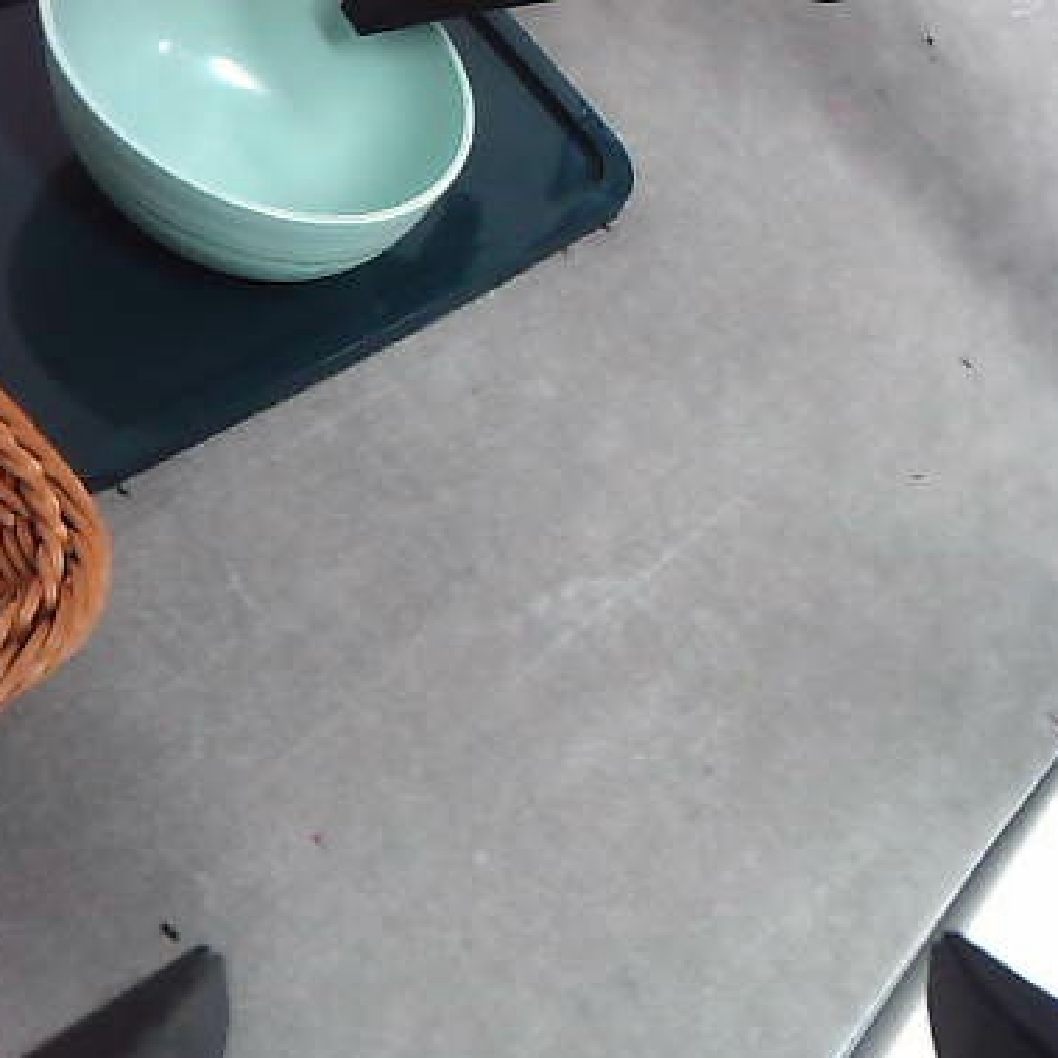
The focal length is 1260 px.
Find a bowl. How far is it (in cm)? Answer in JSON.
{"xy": [272, 140], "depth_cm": 41.3}
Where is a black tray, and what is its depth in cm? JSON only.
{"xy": [135, 350], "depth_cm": 36.4}
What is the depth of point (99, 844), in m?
0.31
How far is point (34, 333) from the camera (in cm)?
35.3
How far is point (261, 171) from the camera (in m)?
0.41
